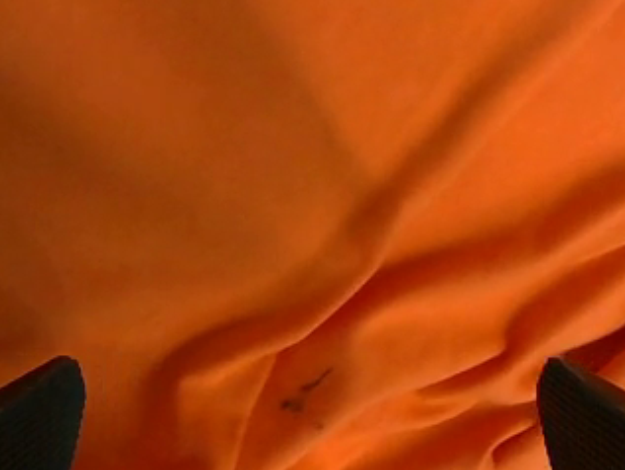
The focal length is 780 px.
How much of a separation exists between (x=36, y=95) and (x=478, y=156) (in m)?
0.101

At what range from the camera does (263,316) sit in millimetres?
177

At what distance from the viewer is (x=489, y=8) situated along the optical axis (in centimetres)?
16.3

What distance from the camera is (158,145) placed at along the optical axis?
0.485ft

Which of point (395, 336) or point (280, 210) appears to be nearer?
point (280, 210)

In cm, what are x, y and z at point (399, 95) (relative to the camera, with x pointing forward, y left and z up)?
(16.5, -1.8, 2.9)

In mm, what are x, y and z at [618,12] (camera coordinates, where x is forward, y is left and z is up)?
(182, -71, 52)

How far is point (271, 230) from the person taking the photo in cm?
16.9

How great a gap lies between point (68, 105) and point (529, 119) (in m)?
0.107

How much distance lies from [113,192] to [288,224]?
3.9 centimetres

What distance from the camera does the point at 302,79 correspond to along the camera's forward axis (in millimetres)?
154

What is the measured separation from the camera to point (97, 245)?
0.501ft

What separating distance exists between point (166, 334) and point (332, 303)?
3.8 cm

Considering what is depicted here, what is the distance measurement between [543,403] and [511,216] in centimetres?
6.5

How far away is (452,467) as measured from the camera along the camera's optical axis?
234 millimetres

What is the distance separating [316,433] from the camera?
7.26 inches

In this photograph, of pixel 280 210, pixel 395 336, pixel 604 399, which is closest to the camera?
pixel 604 399

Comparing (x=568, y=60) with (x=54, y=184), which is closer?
(x=54, y=184)

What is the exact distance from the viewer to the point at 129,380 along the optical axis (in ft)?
0.562

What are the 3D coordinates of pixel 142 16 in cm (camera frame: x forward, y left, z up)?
(13.4, 2.9, 3.7)

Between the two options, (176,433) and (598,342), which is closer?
(176,433)

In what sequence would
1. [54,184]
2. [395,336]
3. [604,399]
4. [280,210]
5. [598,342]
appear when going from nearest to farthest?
[604,399]
[54,184]
[280,210]
[395,336]
[598,342]

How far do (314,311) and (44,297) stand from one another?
0.197 ft
